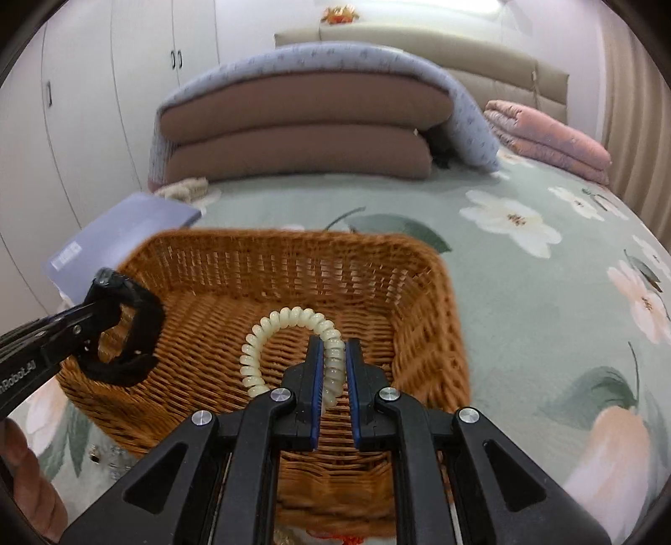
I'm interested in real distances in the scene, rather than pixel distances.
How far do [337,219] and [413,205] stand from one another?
126 millimetres

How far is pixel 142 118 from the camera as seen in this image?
0.84m

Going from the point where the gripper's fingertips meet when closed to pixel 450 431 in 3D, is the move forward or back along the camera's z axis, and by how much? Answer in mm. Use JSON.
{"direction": "back", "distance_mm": 66}

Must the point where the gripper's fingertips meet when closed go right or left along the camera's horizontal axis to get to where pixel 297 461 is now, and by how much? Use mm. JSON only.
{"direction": "left", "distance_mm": 23}

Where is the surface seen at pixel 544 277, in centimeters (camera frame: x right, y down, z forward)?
(26.1, -0.2, 24.1)

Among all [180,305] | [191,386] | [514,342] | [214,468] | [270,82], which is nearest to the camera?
[214,468]

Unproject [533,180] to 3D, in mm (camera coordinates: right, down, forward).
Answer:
(552, -273, 517)

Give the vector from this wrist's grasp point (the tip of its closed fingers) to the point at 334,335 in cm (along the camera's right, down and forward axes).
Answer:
(-0.1, -1.0, -1.0)

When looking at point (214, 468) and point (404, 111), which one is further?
point (404, 111)

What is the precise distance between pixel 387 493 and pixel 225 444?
8.6 cm

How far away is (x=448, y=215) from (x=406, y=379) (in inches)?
11.33

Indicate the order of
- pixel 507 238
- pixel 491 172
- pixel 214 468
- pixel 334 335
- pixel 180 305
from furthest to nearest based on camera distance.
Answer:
1. pixel 491 172
2. pixel 507 238
3. pixel 180 305
4. pixel 334 335
5. pixel 214 468

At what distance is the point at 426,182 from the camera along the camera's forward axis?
1.480 feet

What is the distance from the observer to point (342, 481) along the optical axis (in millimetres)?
110

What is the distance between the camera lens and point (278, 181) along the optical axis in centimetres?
47.7

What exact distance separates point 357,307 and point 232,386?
0.12 metres

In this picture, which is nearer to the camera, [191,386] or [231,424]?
[231,424]

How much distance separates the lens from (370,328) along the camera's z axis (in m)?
0.19

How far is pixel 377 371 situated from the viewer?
9.3 centimetres

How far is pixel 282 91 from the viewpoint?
0.39 meters

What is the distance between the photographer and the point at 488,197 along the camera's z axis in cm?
40.7

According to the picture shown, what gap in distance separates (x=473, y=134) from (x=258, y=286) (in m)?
0.51

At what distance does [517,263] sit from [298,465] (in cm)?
31.5

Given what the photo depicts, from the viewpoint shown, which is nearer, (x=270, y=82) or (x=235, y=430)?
(x=235, y=430)

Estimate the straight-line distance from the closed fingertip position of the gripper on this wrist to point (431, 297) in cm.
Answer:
6.9

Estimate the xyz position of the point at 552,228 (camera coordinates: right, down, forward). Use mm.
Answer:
(387, -90, 329)

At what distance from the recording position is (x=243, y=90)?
0.38 meters
